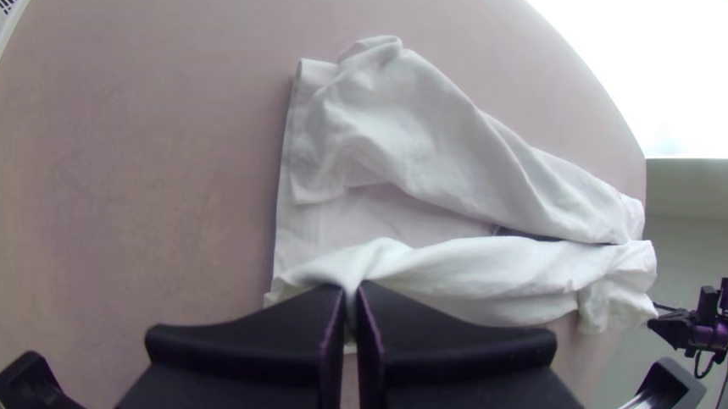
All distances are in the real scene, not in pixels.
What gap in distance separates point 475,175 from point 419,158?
50 mm

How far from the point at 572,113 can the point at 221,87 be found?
0.424 m

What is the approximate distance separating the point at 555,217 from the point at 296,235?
23.7cm

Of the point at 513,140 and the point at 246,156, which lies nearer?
the point at 246,156

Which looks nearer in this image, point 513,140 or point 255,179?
point 255,179

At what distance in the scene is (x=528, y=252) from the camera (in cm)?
21.3

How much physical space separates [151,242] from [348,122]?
14.7 centimetres

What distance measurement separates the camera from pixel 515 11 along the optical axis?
0.919 ft

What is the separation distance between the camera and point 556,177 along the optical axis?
0.829ft

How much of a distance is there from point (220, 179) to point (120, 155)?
76 millimetres

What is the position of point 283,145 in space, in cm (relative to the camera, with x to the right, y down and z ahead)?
(-5.1, -3.8, 17.9)

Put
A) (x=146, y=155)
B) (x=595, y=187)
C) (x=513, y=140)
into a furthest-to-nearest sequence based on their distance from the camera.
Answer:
(x=595, y=187)
(x=513, y=140)
(x=146, y=155)

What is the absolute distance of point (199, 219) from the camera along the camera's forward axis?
0.539ft

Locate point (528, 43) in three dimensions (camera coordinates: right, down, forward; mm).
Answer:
(210, -203, 285)

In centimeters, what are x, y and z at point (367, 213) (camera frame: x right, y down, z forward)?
(0.2, 0.6, 20.0)

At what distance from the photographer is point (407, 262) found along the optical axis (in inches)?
5.76

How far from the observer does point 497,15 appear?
265 mm

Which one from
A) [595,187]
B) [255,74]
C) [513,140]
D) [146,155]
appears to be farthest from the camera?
[595,187]

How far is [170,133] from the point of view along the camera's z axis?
0.509 feet

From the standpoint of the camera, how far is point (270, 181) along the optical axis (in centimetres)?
18.1

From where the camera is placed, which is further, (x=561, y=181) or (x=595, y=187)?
(x=595, y=187)

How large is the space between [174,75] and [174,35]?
34 millimetres

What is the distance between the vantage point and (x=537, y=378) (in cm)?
3.8
